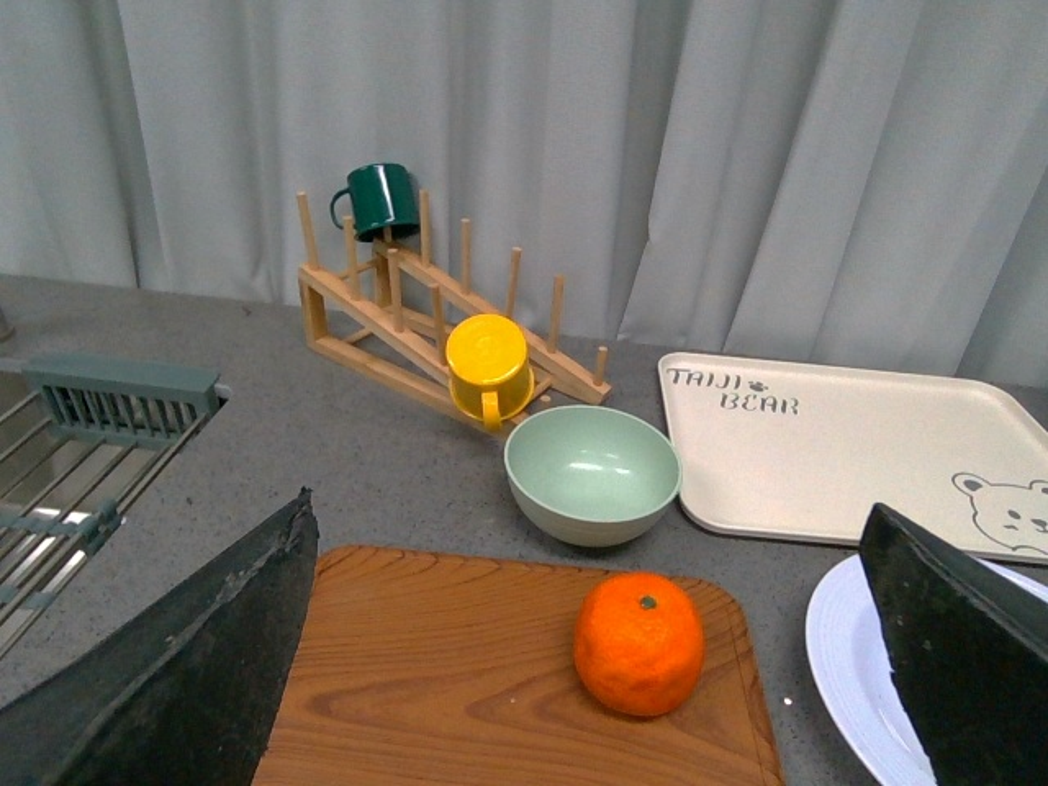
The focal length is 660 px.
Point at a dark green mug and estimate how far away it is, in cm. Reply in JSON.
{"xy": [380, 197], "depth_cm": 67.2}
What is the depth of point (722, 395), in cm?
69.5
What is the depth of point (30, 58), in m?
0.67
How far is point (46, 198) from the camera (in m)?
0.76
